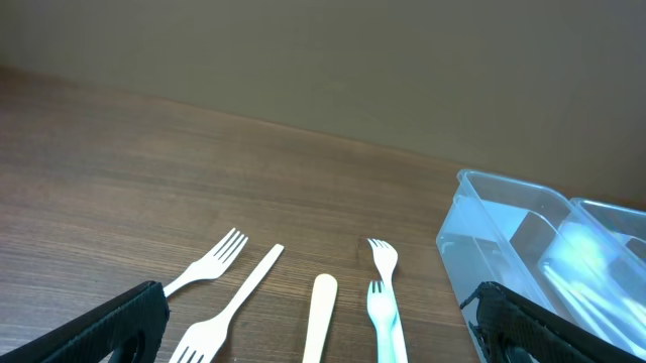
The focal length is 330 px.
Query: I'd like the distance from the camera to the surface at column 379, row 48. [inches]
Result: The surface at column 379, row 48 is at a depth of 20.8 in.
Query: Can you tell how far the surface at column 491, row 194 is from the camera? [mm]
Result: The range from the camera to the surface at column 491, row 194 is 384 mm.
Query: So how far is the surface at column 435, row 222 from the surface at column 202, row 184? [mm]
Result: The distance of the surface at column 435, row 222 from the surface at column 202, row 184 is about 313 mm.
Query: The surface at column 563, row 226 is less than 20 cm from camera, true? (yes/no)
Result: no
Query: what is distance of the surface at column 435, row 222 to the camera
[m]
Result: The surface at column 435, row 222 has a depth from the camera of 0.453 m.
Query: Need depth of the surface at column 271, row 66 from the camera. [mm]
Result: The surface at column 271, row 66 is at a depth of 546 mm.
